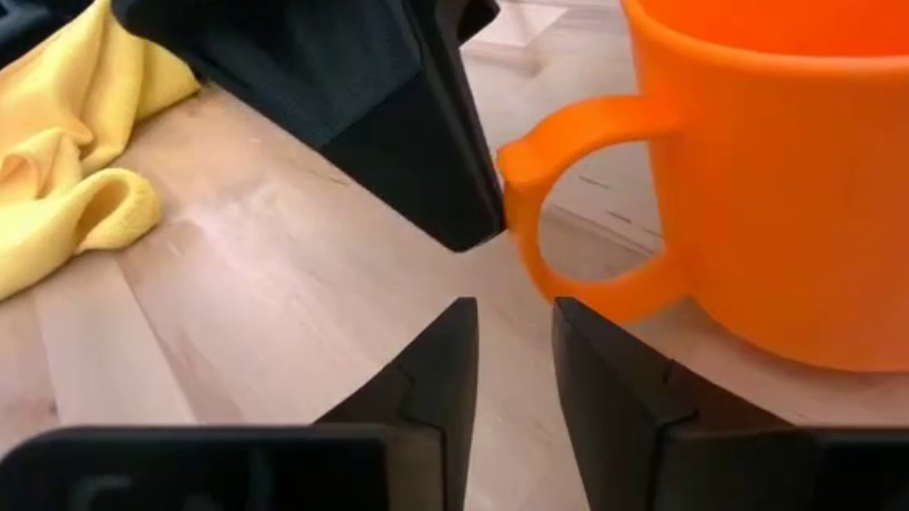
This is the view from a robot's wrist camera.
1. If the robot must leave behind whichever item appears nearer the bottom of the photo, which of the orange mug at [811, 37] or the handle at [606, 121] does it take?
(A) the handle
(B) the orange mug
(B) the orange mug
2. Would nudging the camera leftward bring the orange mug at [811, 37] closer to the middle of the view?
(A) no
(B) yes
(A) no
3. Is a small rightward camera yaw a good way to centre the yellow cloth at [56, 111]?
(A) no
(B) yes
(A) no
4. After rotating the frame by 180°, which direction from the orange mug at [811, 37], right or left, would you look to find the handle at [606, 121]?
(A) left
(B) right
(B) right
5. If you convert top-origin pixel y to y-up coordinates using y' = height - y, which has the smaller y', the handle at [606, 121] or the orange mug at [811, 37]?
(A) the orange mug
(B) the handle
(B) the handle
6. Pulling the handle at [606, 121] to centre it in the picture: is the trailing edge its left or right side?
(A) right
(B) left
(A) right
